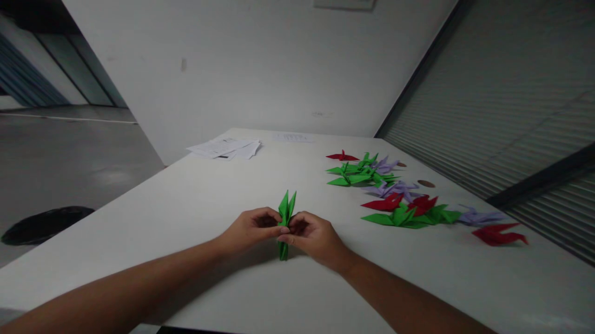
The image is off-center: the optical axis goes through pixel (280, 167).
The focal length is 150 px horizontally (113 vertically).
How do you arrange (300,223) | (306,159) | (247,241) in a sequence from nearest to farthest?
(247,241), (300,223), (306,159)

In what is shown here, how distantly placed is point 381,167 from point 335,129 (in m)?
0.635

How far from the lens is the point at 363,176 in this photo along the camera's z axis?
536mm

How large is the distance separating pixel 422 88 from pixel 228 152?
3.906 ft

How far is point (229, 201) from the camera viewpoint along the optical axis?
53.1cm

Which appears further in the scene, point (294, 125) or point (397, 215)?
point (294, 125)

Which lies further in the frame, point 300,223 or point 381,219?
point 381,219

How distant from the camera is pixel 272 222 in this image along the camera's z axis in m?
0.324

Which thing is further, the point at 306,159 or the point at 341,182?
the point at 306,159

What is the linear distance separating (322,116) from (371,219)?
0.969 m

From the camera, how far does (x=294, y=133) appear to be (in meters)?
1.058

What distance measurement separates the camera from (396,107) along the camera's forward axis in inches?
38.87

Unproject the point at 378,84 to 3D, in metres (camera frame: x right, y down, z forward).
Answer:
(0.633, -0.708, 0.948)

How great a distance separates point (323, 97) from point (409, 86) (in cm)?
51.2

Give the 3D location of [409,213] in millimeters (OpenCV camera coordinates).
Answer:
(319, 152, 363)

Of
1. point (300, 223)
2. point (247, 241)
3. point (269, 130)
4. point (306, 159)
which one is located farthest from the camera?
point (269, 130)

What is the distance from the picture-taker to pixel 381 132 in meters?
1.103

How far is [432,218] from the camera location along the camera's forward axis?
16.06 inches

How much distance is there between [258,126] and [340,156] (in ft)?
2.129

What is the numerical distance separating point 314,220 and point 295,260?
0.450 ft

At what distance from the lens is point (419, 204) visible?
0.431 metres

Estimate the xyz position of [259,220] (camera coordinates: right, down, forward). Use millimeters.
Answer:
(-44, 153, 315)

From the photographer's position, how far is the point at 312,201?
46.1 centimetres
